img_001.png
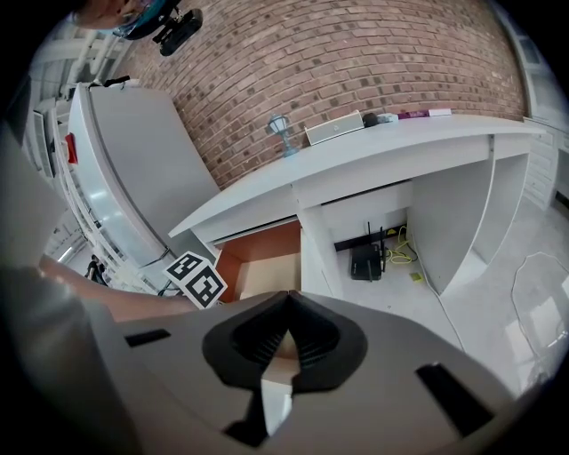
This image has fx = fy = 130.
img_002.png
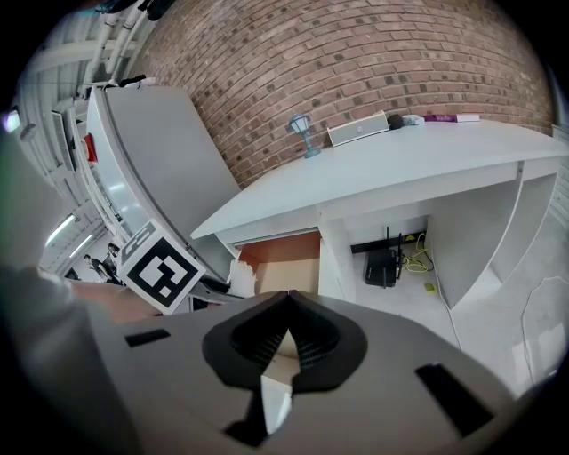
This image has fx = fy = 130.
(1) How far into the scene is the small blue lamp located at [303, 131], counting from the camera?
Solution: Measured from the camera, the small blue lamp located at [303, 131] is 46.4 cm away.
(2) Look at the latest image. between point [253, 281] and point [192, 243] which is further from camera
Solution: When point [253, 281] and point [192, 243] are compared by camera distance, the farther is point [192, 243].
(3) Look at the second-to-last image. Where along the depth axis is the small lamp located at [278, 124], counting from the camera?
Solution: The picture puts the small lamp located at [278, 124] at a depth of 46.1 cm.
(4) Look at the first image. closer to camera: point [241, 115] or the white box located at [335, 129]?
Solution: Looking at point [241, 115] and the white box located at [335, 129], what sits nearer the lens is the white box located at [335, 129].
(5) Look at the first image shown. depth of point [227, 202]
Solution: Looking through the camera, point [227, 202] is about 21.7 cm away.
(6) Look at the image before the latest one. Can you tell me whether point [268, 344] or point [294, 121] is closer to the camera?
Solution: Comparing how far point [268, 344] and point [294, 121] are from the camera, the nearer is point [268, 344].
